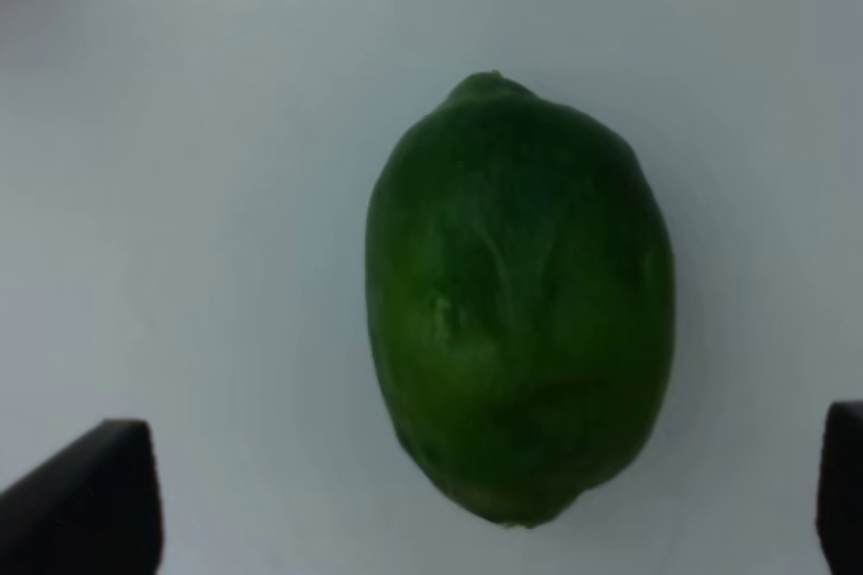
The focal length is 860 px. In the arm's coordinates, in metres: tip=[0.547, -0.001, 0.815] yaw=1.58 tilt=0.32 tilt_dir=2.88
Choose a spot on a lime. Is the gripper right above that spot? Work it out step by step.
Lime: at (521, 295)
Spot straight below the gripper: (471, 403)
Offset right in the image ≈ 0.008 m
Offset up in the image ≈ 0.018 m
Image right, in the arm's axes = (cos(yaw), sin(yaw)) = (cos(1.58), sin(1.58)) = (-0.009, 1.000)
Image up, in the arm's axes = (-sin(yaw), cos(yaw)) = (-1.000, -0.009)
Move = offset right * image right + offset up * image up = 0.008 * (-0.009, 1.000) + 0.018 * (-1.000, -0.009) = (-0.018, 0.008) m
Target = tip + move = (0.547, -0.001) + (-0.018, 0.008) = (0.529, 0.007) m
Length of the move = sqrt((-0.018)^2 + 0.008^2) = 0.01970 m
Lined up (within 0.02 m)? 0.01970 < 0.02, so yes
